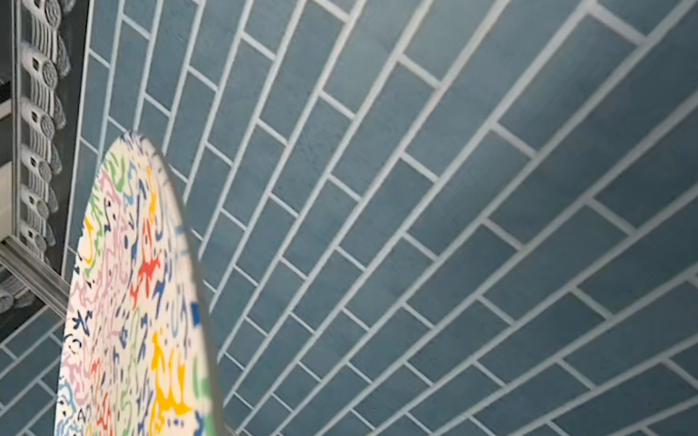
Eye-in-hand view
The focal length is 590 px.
Query: Which one is closer to the lens, the point at (492, 301) or the point at (362, 23), in this image? Reply in plain English.
Result: The point at (362, 23) is nearer the lens.
Query: How far into the scene is the point at (395, 294), counting from the camera? (in m) Reply in plain English.
Result: Depth: 0.59 metres.
Query: The point at (550, 73) is how far from the camera? (in m) Reply in plain English.
Result: Maybe 0.44 metres.
Query: What's the distance from my viewpoint to the point at (119, 68)? (in m) Reply in plain English.
Result: The point at (119, 68) sits about 0.59 metres away.
Query: What's the 3D distance the point at (550, 73) to the point at (119, 68)? (in m) Reply in plain English.
Result: Best guess: 0.40 metres.
Query: How far is the point at (138, 123) from me, looking through this camera? (in m) Reply in plain English.
Result: The camera is 0.62 metres from the point at (138, 123).
